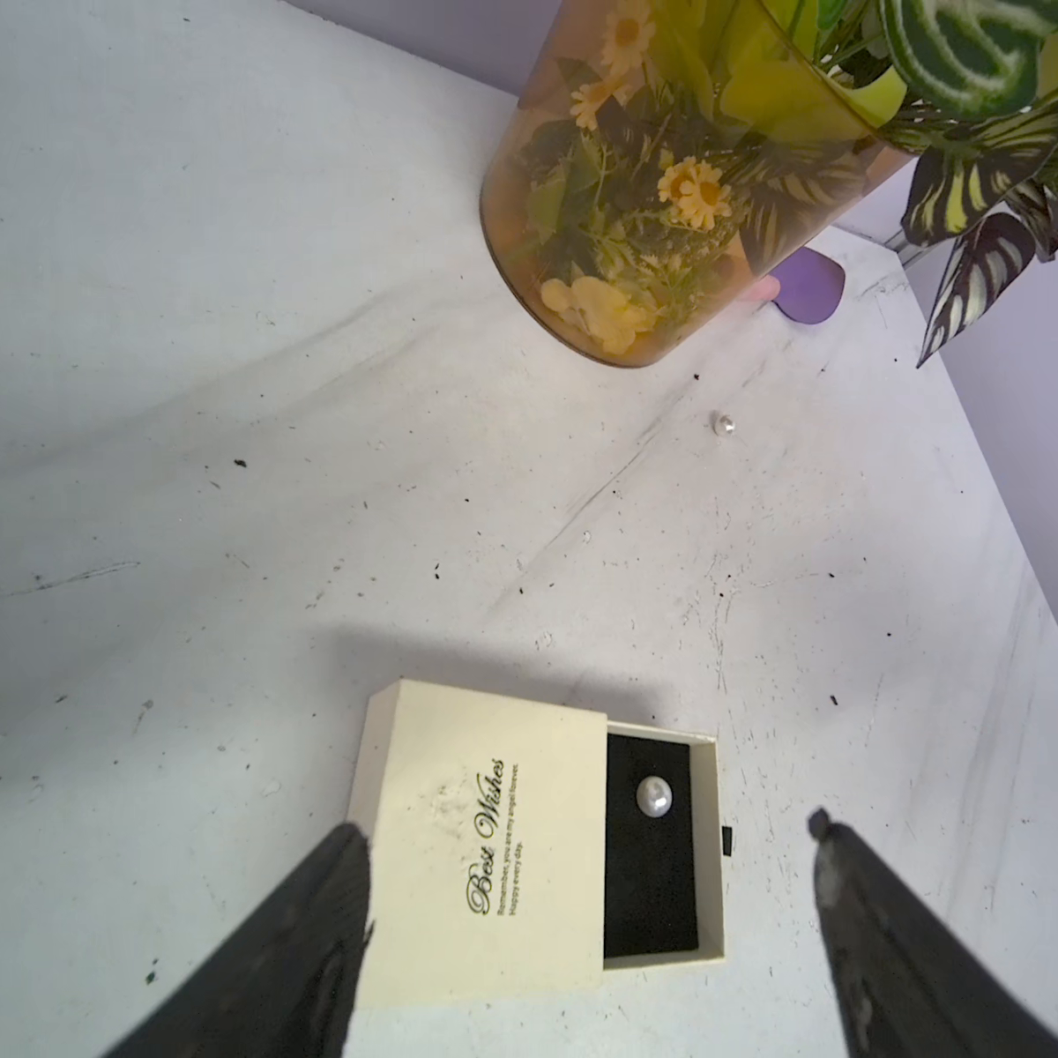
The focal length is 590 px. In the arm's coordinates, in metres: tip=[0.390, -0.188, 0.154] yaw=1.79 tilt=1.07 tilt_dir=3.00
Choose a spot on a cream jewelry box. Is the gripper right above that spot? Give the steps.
Cream jewelry box: pixel (534, 887)
Spot straight below the gripper: (407, 861)
Error right in the image: about 0.041 m
Error up in the image: about -0.007 m
Image right, in the arm's axes = (cos(yaw), sin(yaw)) = (cos(1.79), sin(1.79)) = (-0.217, 0.976)
Image up, in the arm's axes = (-sin(yaw), cos(yaw)) = (-0.976, -0.217)
Move = error right * image right + error up * image up = 0.041 * (-0.217, 0.976) + (-0.007) * (-0.976, -0.217) = (-0.002, 0.042) m
Goal = tip + move = (0.390, -0.188) + (-0.002, 0.042) = (0.388, -0.146) m
Distance to move = sqrt((-0.002)^2 + 0.042^2) = 0.042 m
Lined up (within 0.02 m)? 0.042 >= 0.02, so no
